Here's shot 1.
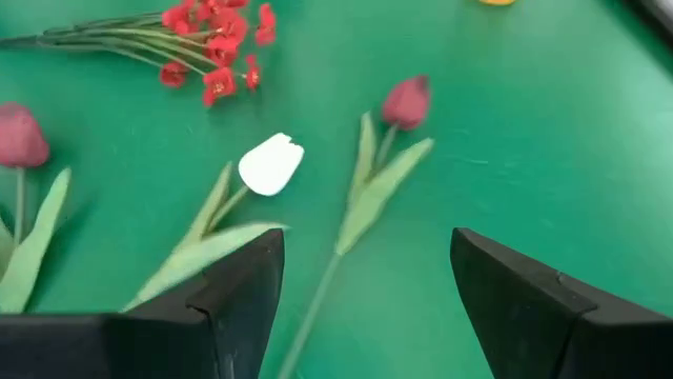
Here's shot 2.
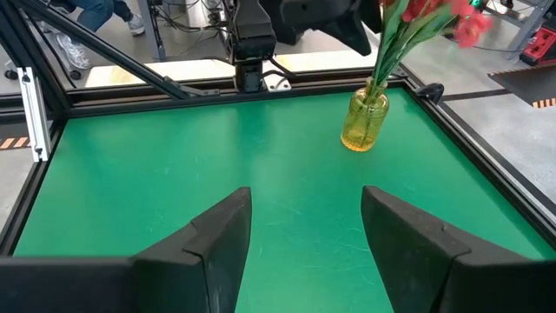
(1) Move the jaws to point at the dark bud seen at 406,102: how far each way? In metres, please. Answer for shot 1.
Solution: right by 0.046 m, then up by 0.023 m
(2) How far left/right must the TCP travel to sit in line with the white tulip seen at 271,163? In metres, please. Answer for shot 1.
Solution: left by 0.057 m
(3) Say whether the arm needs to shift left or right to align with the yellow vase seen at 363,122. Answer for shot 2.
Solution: right
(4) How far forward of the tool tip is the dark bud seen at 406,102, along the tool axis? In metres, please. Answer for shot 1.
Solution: 0.182 m
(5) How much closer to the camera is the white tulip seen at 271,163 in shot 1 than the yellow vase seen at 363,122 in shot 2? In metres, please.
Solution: 0.235 m
